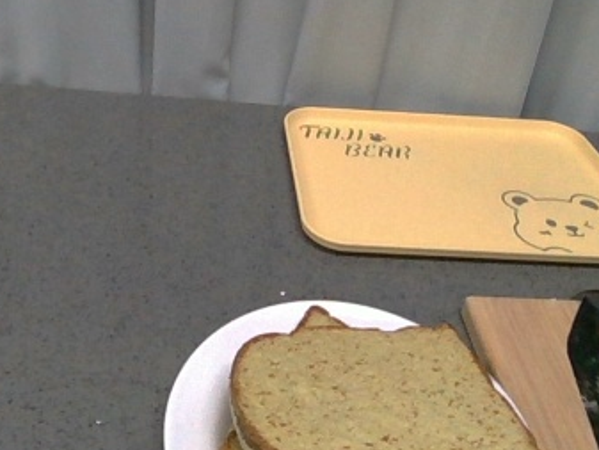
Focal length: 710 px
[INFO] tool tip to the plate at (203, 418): 30cm.
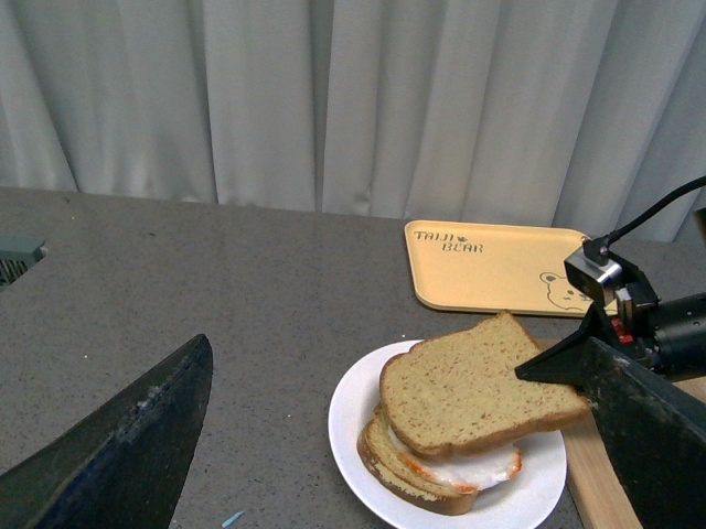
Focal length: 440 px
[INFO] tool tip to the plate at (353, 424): 29cm.
